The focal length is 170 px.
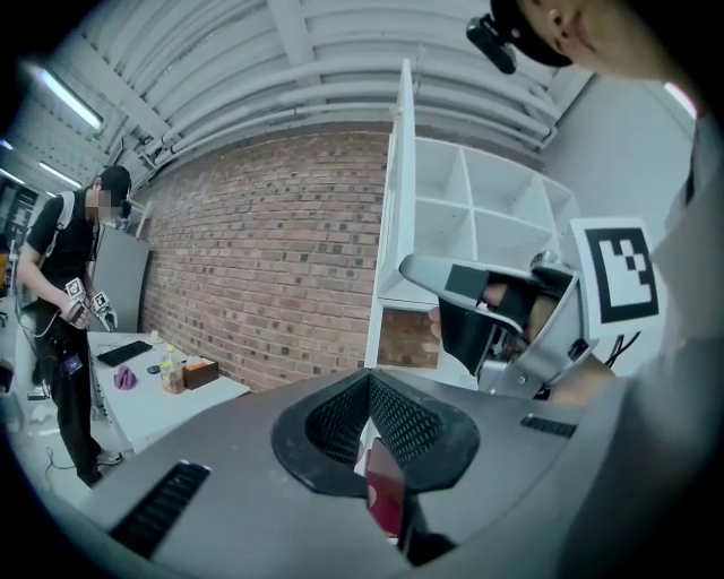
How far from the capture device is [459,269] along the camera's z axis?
0.355 feet

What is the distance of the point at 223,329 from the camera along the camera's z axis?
0.791m

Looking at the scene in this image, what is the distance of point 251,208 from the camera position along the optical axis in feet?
2.883

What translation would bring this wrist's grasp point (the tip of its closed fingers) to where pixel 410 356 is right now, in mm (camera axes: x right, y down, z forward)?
(190, 249, 594)

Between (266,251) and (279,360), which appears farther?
(266,251)

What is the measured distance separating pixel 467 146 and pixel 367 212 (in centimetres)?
92.2

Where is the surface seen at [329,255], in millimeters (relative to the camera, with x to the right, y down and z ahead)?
(-166, -157, 796)

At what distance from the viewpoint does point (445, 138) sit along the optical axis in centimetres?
87.9

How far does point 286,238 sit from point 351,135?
0.833m

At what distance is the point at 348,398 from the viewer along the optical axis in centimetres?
8.4

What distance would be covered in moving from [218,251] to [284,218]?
1.606 ft

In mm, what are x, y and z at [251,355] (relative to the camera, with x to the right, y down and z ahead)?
(-587, 353, 760)

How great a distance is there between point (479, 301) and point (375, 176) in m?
0.972

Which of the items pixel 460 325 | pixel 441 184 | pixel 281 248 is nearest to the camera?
pixel 460 325

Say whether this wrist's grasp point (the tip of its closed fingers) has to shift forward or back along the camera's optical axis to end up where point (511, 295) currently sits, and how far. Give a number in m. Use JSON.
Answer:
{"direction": "back", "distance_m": 0.021}

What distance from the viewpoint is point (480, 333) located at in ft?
0.422

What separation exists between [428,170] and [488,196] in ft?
1.184

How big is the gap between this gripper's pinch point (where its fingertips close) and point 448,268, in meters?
0.085

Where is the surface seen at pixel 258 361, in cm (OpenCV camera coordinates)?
(-54.3, 37.7, 75.3)

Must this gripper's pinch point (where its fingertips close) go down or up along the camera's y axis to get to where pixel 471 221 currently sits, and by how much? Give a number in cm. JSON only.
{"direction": "up", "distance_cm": 26.4}

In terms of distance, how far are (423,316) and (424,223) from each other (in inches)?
15.34

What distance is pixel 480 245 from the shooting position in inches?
26.67

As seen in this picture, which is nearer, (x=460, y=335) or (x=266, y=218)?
(x=460, y=335)

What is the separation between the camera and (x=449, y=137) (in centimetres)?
87.0

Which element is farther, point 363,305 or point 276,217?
point 276,217

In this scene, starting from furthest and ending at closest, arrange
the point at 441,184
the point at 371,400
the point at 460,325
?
the point at 441,184
the point at 460,325
the point at 371,400

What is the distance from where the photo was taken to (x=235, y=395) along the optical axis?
620 mm
